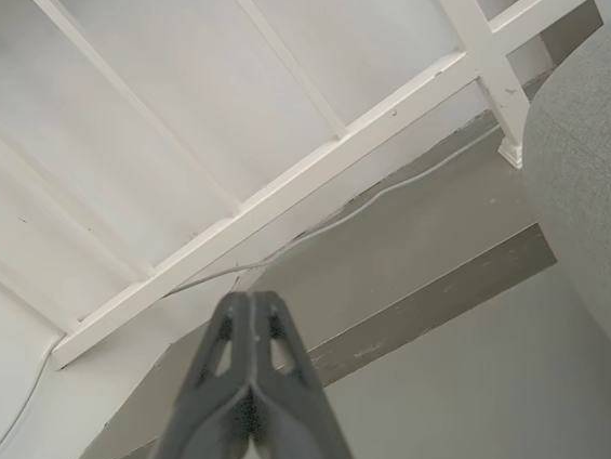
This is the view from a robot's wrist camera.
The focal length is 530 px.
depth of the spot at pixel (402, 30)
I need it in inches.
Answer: approximately 37.0in
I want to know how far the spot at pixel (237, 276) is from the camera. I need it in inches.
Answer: approximately 43.1in
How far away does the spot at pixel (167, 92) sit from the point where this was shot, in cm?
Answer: approximately 95.0cm
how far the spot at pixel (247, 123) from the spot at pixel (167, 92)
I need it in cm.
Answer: approximately 15.7cm
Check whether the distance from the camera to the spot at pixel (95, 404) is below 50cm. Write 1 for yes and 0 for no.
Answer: 0
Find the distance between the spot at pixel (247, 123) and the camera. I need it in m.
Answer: approximately 0.992m
